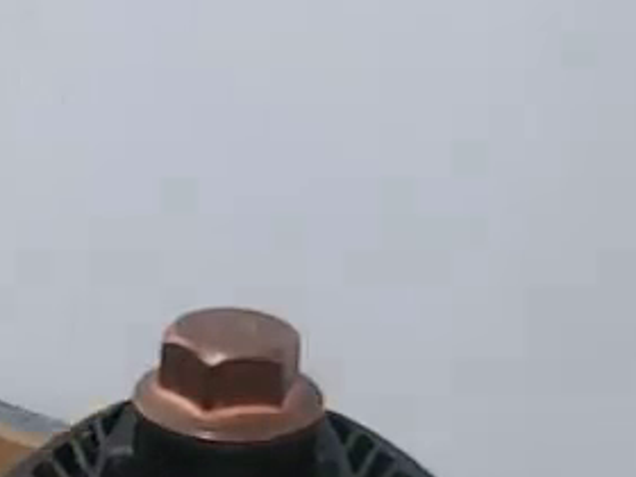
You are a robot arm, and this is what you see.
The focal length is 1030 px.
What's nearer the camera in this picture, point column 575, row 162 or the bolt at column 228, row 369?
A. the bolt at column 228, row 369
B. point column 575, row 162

A

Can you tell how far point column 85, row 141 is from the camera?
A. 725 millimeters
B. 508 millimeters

B

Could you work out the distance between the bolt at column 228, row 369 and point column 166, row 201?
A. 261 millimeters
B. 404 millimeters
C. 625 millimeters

B

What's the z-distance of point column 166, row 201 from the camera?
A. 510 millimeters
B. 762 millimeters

A

